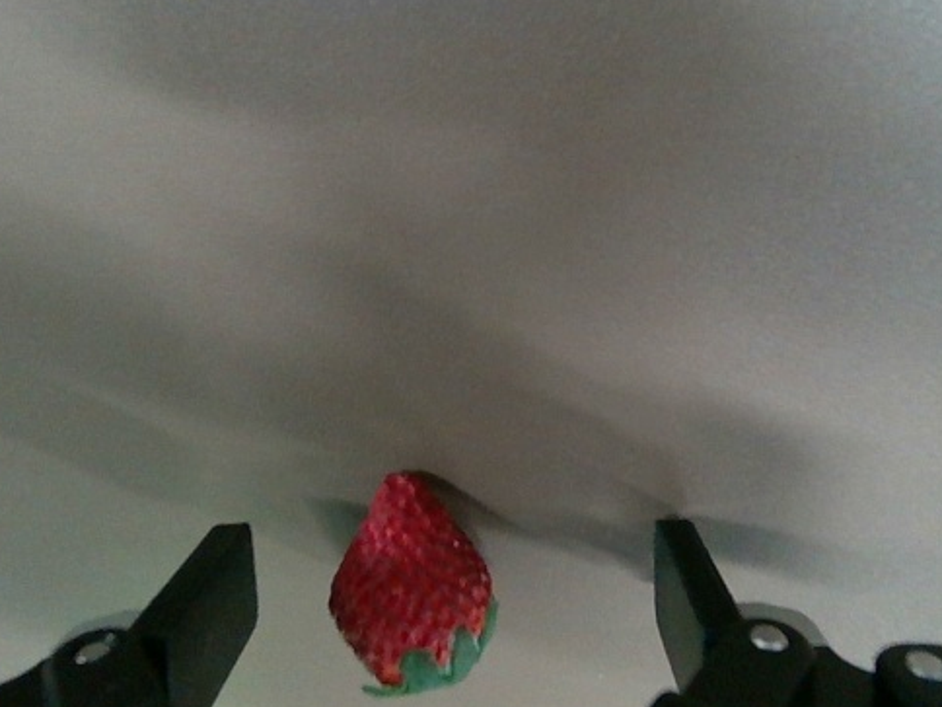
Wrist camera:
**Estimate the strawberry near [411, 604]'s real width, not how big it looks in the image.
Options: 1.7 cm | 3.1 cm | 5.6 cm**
3.1 cm

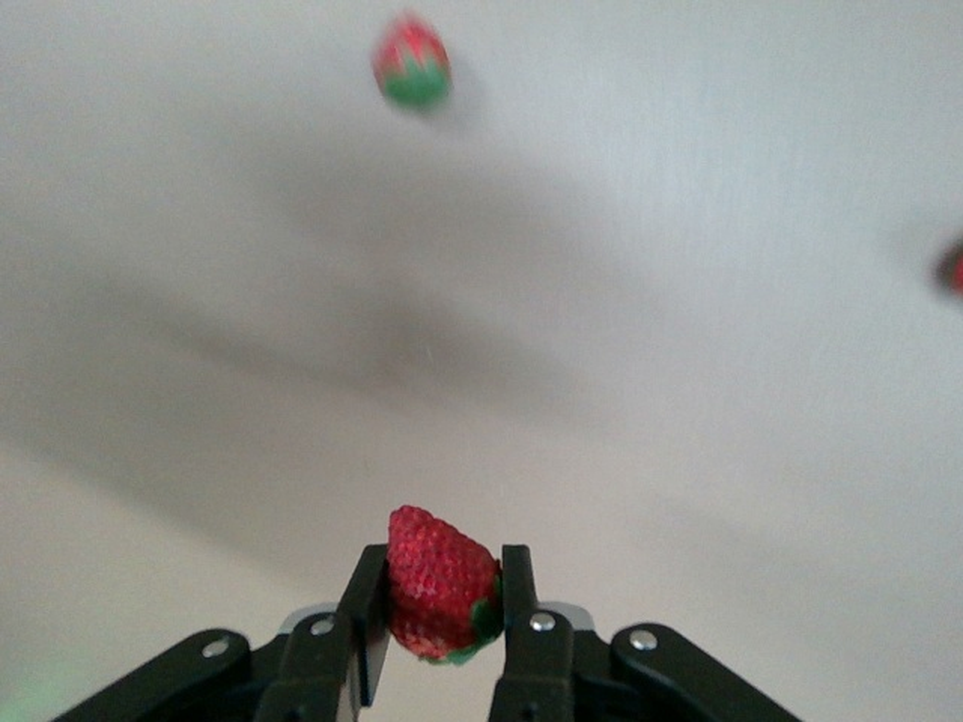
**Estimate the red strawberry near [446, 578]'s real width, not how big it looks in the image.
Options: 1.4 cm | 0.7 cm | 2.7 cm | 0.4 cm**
2.7 cm

